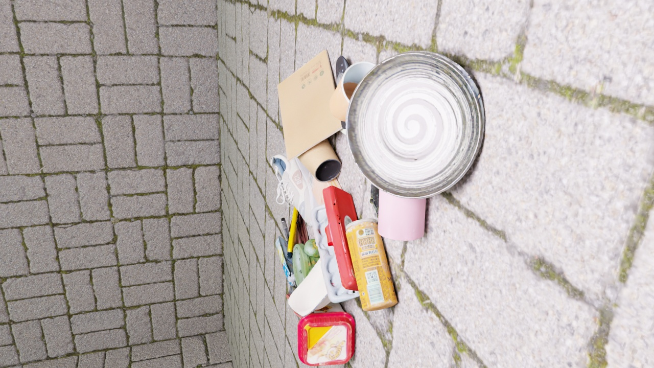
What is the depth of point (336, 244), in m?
0.83
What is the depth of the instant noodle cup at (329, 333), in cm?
98.9
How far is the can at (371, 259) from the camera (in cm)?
78.4
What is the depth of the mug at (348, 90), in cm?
78.2
